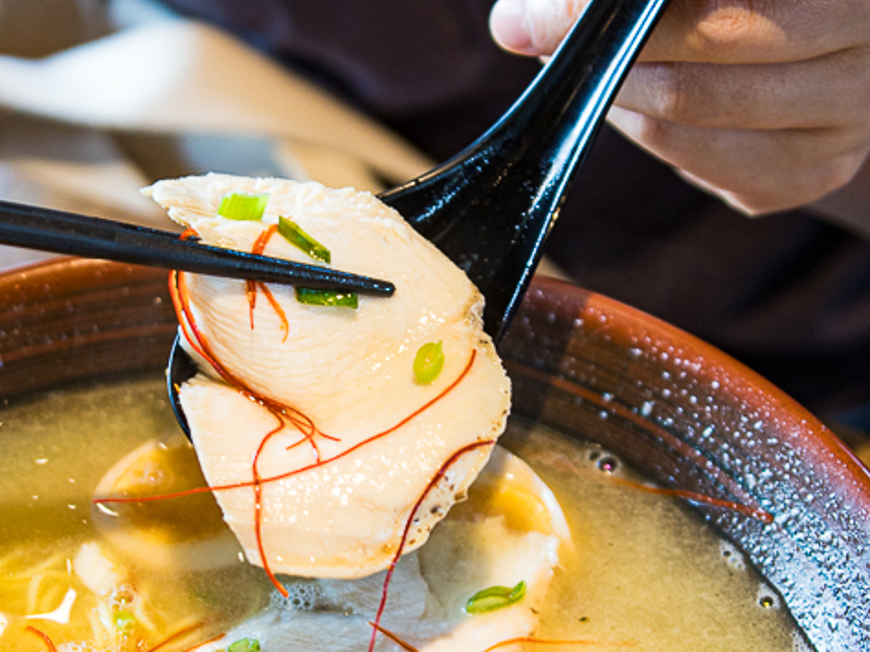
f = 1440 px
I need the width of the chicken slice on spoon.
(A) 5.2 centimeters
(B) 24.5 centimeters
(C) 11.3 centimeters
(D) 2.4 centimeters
A
